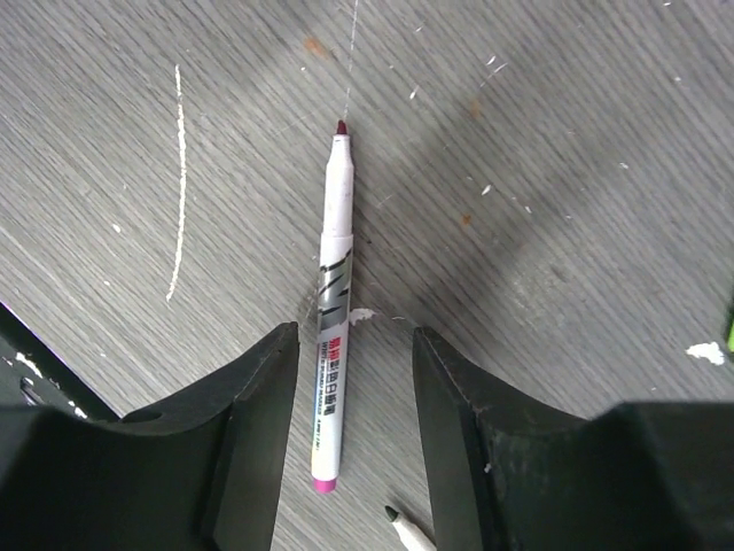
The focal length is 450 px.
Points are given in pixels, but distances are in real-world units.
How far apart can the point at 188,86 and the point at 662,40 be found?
133mm

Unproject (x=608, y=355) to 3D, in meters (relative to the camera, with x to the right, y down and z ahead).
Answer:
(0.078, 0.023, 0.141)

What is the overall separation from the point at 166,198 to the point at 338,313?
0.234ft

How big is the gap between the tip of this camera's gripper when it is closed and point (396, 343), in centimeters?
1.5

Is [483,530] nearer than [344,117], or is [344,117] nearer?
[483,530]

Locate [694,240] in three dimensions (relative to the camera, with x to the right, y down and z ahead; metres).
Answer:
(0.094, -0.011, 0.126)

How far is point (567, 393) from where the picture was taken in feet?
0.483

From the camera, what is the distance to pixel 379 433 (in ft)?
0.547

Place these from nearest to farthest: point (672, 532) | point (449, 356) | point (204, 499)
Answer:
1. point (672, 532)
2. point (204, 499)
3. point (449, 356)

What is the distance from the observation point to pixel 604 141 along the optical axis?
4.81 inches

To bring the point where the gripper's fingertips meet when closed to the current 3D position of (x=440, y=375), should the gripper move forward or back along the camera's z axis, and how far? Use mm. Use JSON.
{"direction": "back", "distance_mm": 51}

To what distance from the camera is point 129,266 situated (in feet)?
0.542

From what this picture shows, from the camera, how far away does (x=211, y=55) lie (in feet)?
0.443

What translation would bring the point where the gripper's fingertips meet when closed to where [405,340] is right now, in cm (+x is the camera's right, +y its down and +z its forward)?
(1.7, 0.2, 0.3)

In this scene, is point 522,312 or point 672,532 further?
point 522,312

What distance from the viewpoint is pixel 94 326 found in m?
0.177

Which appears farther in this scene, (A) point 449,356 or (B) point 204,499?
(A) point 449,356

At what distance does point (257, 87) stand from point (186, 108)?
25mm

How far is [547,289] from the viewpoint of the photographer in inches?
5.43

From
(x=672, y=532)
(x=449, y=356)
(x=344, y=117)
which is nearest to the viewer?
(x=672, y=532)

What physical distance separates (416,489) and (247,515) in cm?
10.4

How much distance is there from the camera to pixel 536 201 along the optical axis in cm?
13.1

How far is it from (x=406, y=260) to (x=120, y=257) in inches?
4.12

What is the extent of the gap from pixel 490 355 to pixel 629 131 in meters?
0.077

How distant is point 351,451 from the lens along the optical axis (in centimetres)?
17.2

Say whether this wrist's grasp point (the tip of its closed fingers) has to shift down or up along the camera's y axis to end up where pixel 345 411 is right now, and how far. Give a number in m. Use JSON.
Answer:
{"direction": "down", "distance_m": 0.031}

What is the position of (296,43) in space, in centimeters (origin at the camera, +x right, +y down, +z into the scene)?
(-1.9, -6.9, 12.9)
